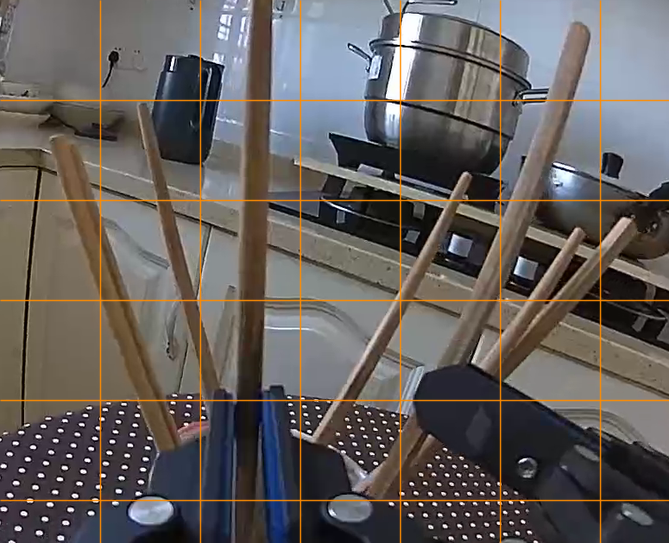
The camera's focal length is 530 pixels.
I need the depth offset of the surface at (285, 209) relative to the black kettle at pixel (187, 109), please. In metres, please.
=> roughly -0.263 m
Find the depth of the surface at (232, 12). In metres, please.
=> roughly 1.346 m
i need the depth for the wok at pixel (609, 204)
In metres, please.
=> roughly 0.699 m
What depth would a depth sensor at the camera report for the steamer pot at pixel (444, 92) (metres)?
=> roughly 0.810 m
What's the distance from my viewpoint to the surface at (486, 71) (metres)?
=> roughly 0.798 m
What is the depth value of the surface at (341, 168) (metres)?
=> roughly 0.828 m
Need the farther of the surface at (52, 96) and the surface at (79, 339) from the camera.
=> the surface at (52, 96)
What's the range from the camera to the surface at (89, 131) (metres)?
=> roughly 1.239 m
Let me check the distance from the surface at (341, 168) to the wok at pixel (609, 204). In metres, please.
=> roughly 0.418 m
